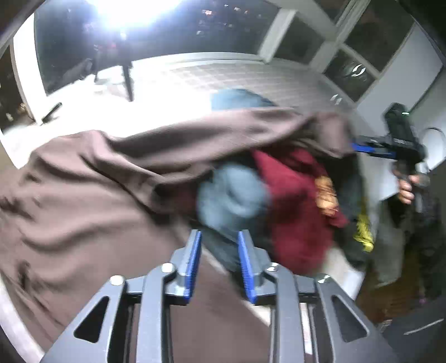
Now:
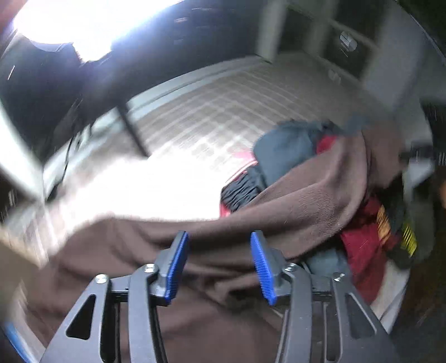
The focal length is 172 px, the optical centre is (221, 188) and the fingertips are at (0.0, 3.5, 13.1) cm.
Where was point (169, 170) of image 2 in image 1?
[144, 112]
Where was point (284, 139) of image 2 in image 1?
[235, 96]
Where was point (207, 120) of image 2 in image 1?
[190, 88]
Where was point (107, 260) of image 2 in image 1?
[75, 161]
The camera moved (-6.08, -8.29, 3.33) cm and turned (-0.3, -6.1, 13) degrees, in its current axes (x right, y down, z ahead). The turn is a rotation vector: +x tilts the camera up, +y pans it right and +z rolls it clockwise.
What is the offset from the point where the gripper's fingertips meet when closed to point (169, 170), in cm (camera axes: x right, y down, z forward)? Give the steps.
In image 1: (144, 112)
Lens distortion: too large to triangulate
Estimated depth ≈ 25.9 cm
Right of the camera ≈ -8.2 cm
Down from the camera ≈ -2.7 cm
Offset = (right, down, depth) - fingertips = (-8.2, -2.7, 25.9) - (0.0, 3.5, 13.1) = (-8.2, -6.2, 12.8) cm
Would closing now pinch that exact spot? no
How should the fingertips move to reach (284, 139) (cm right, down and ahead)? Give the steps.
In image 1: (235, 96)
Lens distortion: too large to triangulate
Estimated depth ≈ 19.5 cm
Right of the camera ≈ 7.7 cm
Down from the camera ≈ -6.0 cm
Offset = (right, down, depth) - fingertips = (7.7, -6.0, 19.5) - (0.0, 3.5, 13.1) = (7.7, -9.5, 6.4) cm
Would closing now pinch that exact spot? no
